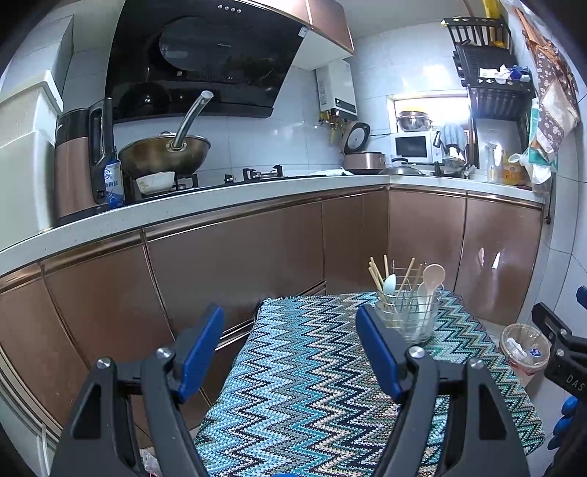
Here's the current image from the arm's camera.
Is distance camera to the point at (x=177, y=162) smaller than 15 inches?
No
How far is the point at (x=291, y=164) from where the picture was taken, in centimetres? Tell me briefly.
From the viewpoint of this photo, the point at (x=291, y=164) is 139.2 centimetres away.
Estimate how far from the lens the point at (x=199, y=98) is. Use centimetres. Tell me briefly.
In camera coordinates, the point at (x=199, y=98) has a depth of 37.0 centimetres.
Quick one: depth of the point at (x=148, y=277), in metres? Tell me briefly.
In this image, the depth of the point at (x=148, y=277) is roughly 0.420 metres.
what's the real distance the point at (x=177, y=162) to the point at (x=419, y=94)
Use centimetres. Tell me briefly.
The distance from the point at (x=177, y=162) to the point at (x=419, y=94) is 176.2 centimetres.
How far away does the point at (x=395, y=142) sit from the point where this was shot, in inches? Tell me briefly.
From the lens, the point at (x=395, y=142) is about 58.9 inches away.
